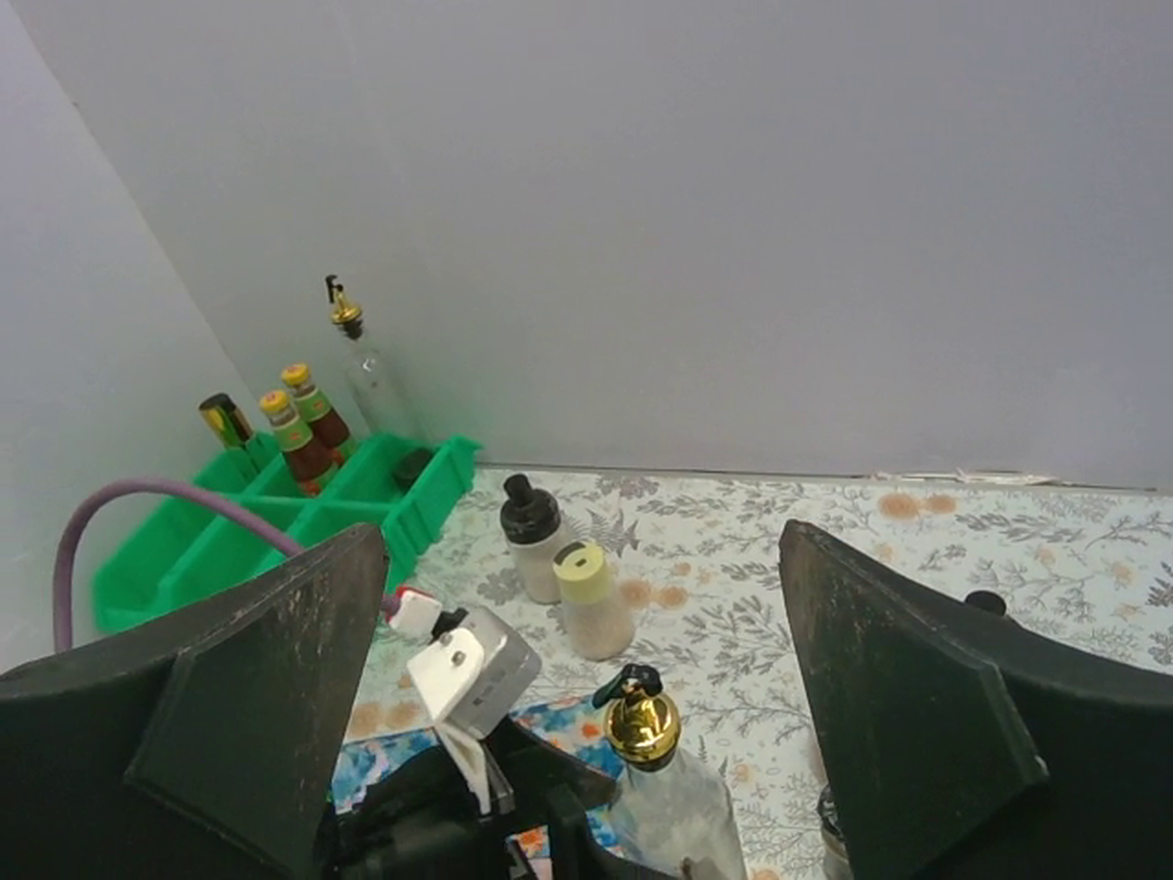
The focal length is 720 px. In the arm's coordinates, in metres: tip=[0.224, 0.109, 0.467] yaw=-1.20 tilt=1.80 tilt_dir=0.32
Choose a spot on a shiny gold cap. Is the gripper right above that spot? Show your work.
Shiny gold cap: at (642, 725)
Where the gripper would land: below the picture
Gap right in the picture ~ -0.019 m
Gap up in the picture ~ 0.075 m
Picture right, in the arm's axes = (cos(yaw), sin(yaw)) = (cos(-1.20), sin(-1.20)) = (0.362, -0.932)
Picture up, in the arm's axes = (-sin(yaw), cos(yaw)) = (0.932, 0.362)
Move = gap right * picture right + gap up * picture up = -0.019 * (0.362, -0.932) + 0.075 * (0.932, 0.362) = (0.063, 0.045) m
Goal = tip + move = (0.224, 0.109) + (0.063, 0.045) = (0.287, 0.154) m
Length of the move = sqrt(0.063**2 + 0.045**2) = 0.077 m
Lined up (within 0.02 m)? 0.077 >= 0.02, so no
